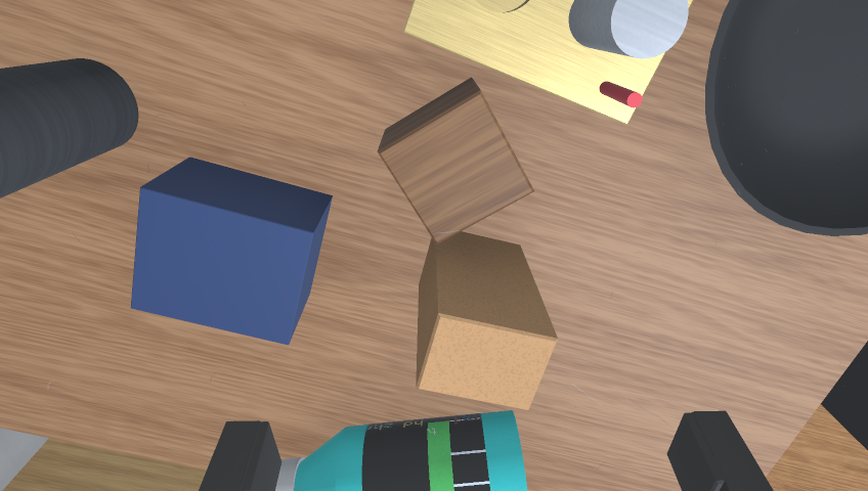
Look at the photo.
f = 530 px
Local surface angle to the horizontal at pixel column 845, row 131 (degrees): 0°
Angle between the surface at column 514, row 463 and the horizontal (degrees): 54°
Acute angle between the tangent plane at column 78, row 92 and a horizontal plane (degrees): 90°
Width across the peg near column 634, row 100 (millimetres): 4 mm
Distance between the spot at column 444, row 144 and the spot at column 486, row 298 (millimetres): 52 mm
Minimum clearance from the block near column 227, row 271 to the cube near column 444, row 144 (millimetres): 33 mm
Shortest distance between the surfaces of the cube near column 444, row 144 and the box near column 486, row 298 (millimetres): 7 mm
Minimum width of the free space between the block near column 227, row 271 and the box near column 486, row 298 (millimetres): 44 mm
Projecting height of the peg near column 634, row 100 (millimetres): 28 mm
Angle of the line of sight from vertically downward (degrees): 24°
